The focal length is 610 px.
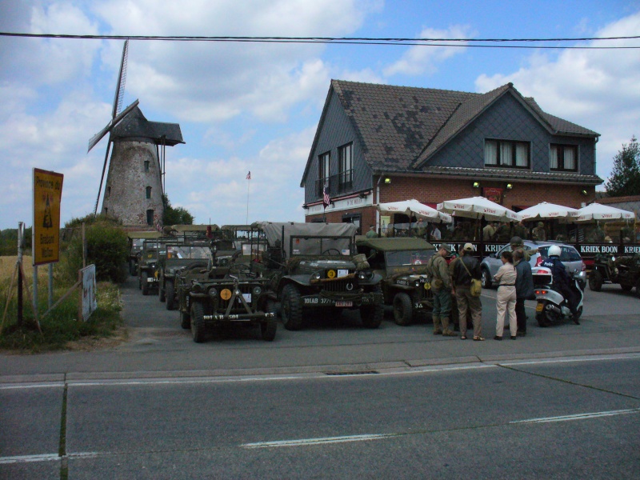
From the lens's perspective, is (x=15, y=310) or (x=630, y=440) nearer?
(x=630, y=440)

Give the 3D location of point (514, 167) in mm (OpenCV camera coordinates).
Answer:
(9806, -3644, 30656)

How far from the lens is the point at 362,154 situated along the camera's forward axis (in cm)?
2827

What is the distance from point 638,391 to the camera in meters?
7.70

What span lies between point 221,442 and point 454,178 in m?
24.5

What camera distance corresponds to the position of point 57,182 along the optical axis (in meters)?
11.4

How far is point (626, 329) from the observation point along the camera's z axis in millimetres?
13469

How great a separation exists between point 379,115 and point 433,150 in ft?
11.9

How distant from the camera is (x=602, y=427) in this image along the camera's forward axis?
6094 millimetres

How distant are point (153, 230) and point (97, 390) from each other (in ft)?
156

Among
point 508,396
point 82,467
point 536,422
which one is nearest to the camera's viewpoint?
point 82,467

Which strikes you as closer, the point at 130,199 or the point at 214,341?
the point at 214,341

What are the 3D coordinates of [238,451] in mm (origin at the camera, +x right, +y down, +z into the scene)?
(-710, 1851, 5328)

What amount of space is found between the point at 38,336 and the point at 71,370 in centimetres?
183

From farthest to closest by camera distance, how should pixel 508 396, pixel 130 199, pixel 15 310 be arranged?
pixel 130 199
pixel 15 310
pixel 508 396

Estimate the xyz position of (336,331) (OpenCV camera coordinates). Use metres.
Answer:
(0.36, 2.00, 13.27)

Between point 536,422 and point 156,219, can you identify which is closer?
point 536,422

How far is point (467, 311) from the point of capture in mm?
12883

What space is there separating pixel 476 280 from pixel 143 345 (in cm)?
643

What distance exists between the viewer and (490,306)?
1711 cm

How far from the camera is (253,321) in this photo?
1155 centimetres

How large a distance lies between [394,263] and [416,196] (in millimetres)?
13437

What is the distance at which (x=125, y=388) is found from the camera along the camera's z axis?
25.5 ft
